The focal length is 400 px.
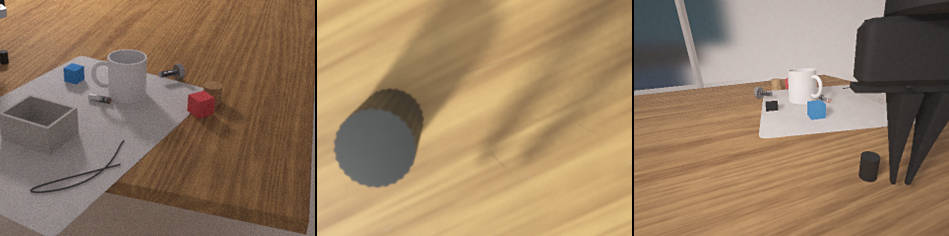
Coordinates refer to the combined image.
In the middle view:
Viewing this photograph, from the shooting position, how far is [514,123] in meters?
0.136

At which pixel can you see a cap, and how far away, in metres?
(380,139), 0.102 metres

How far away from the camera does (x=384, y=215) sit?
0.462 ft

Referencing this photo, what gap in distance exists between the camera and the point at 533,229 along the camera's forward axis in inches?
5.73

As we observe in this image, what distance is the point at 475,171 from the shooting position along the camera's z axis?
0.139 meters

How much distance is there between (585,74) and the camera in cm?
13.3

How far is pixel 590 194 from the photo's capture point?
143 mm
